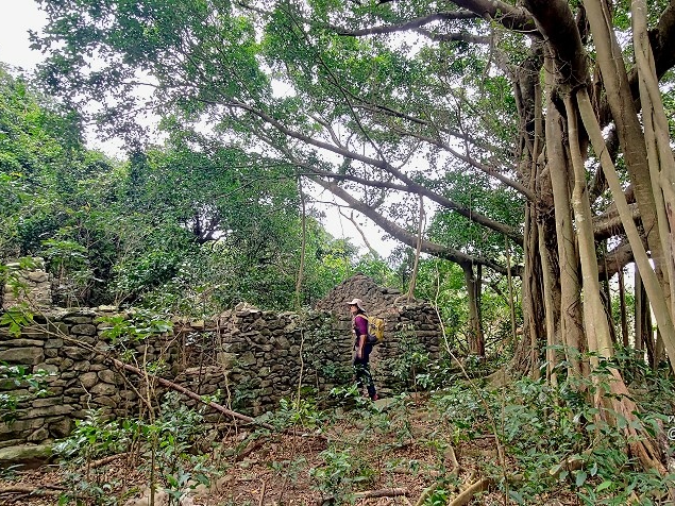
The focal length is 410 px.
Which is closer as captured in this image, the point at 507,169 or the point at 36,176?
the point at 507,169

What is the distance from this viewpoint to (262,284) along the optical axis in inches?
344

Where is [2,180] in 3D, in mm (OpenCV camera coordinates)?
(-3814, -837, 5138)

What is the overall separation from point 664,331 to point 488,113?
4715 millimetres

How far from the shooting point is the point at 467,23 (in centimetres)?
598

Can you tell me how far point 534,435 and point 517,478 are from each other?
29 centimetres

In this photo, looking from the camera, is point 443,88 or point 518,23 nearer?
point 518,23

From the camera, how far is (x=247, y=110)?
6607 mm

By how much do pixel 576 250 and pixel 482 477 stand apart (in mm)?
2214

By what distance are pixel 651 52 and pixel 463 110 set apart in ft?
12.5

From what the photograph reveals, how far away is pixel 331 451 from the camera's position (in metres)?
2.96

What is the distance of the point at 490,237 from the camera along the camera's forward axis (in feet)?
25.6

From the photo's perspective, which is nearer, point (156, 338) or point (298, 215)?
point (156, 338)

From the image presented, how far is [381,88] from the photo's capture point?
6679 mm

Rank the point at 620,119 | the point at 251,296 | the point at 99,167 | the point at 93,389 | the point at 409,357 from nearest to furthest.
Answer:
the point at 620,119
the point at 93,389
the point at 409,357
the point at 251,296
the point at 99,167

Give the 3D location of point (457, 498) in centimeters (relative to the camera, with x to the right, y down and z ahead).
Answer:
(72, 147, 241)

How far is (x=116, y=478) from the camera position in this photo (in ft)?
10.4

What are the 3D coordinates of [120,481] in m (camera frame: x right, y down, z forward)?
(-1.51, 1.61, 3.07)

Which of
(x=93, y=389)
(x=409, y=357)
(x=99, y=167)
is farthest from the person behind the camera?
(x=99, y=167)

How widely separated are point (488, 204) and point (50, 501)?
6194 mm

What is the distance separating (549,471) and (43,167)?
10.4 m

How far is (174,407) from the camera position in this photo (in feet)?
13.0

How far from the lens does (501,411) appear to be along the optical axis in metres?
2.66
